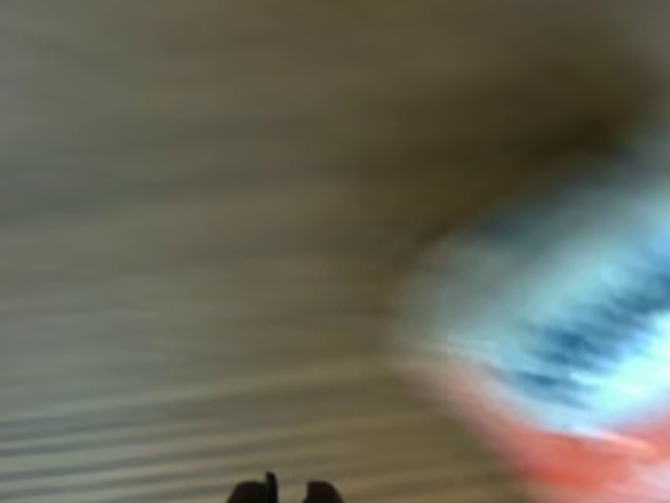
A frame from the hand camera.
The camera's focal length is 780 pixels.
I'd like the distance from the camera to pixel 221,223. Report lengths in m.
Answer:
0.128m
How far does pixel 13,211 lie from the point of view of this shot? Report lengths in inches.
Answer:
5.0in
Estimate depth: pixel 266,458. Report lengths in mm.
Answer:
148mm
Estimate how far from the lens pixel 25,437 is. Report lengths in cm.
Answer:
14.6cm
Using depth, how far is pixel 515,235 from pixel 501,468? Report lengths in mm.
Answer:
49mm
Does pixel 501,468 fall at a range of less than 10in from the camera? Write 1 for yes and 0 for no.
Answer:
1
